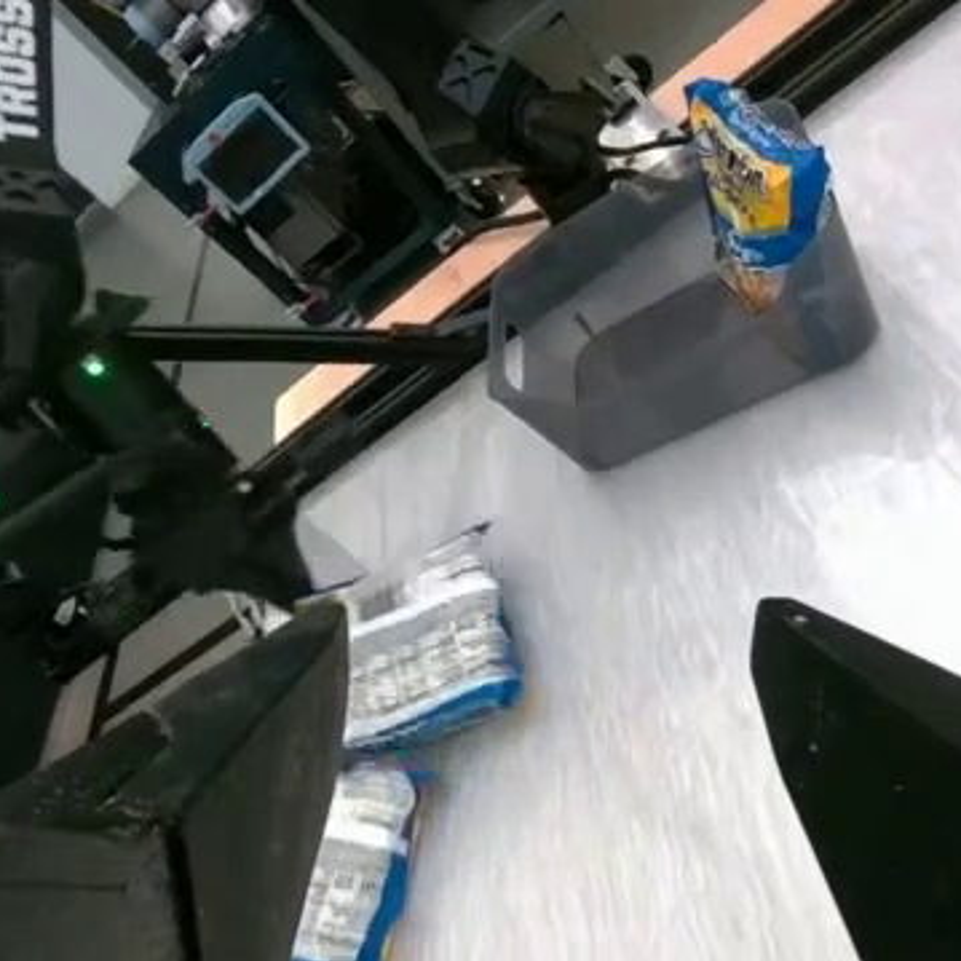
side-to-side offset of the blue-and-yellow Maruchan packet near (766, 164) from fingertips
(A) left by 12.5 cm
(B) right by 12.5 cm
(B)
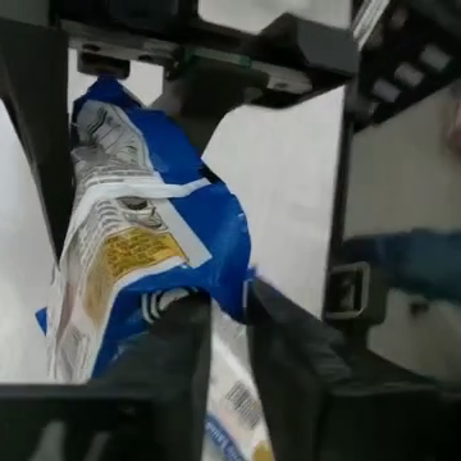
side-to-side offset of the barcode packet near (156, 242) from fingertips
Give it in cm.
Left by 1.9 cm.
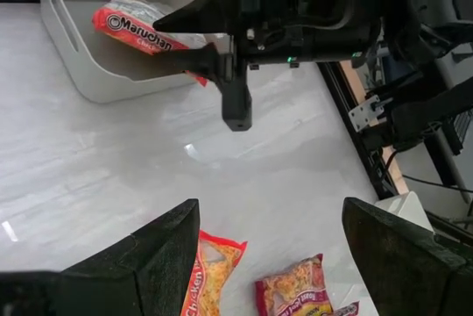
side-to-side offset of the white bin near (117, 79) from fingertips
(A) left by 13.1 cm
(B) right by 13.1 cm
(A)
